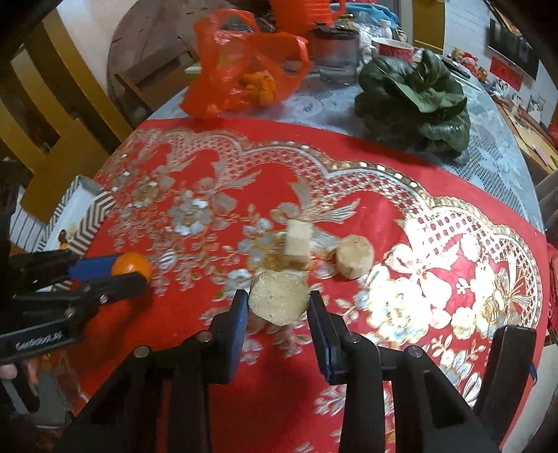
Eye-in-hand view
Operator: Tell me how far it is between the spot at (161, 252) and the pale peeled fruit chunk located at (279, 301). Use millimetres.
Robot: 154 mm
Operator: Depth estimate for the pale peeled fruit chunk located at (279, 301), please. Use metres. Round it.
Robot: 0.11 m
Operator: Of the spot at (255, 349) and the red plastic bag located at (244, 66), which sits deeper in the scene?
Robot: The red plastic bag located at (244, 66)
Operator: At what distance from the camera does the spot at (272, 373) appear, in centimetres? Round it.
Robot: 13 cm
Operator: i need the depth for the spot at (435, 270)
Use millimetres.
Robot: 140 mm
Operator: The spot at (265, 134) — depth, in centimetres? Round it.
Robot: 25 cm
